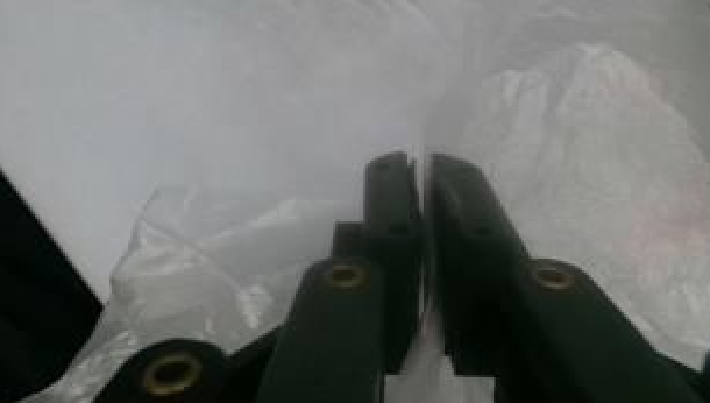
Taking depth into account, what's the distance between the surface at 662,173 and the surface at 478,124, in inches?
~1.9 inches.

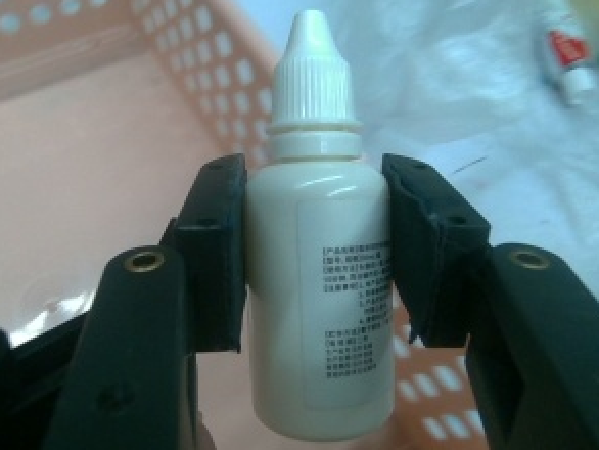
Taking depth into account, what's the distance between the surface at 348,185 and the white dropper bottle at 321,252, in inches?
~0.5 inches.

